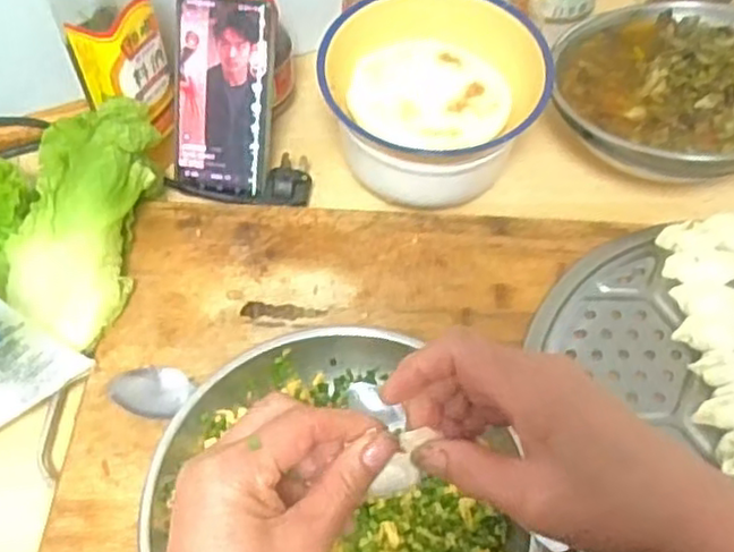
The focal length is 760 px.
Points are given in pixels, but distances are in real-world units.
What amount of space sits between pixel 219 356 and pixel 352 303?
0.338 ft

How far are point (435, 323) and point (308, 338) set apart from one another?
0.100 m

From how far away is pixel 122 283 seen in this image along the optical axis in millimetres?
554

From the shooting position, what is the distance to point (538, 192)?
2.160 ft

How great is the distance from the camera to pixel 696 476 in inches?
11.45

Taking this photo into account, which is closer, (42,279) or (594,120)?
(42,279)

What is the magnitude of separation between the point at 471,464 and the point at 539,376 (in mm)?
47

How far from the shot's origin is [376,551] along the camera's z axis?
0.414 metres

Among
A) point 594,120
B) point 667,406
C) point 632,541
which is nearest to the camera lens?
point 632,541

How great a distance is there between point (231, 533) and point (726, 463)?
1.076 ft

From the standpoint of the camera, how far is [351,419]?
32.7 cm

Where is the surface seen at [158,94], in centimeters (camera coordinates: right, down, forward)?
(-16.5, -14.3, 60.2)

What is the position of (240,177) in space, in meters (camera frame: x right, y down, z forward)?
(-0.104, -0.081, 0.631)

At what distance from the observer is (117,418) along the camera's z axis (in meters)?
0.510

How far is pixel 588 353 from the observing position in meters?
0.533

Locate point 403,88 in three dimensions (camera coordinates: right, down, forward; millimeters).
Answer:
(29, -146, 594)

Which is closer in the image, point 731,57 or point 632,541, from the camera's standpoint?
point 632,541

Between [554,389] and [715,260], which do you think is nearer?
[554,389]

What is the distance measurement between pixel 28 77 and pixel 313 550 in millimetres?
491

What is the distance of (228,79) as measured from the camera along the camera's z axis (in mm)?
605

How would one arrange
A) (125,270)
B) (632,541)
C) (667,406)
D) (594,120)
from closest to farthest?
(632,541) → (667,406) → (125,270) → (594,120)

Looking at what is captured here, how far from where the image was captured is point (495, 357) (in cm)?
30.4

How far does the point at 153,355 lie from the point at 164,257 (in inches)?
3.16
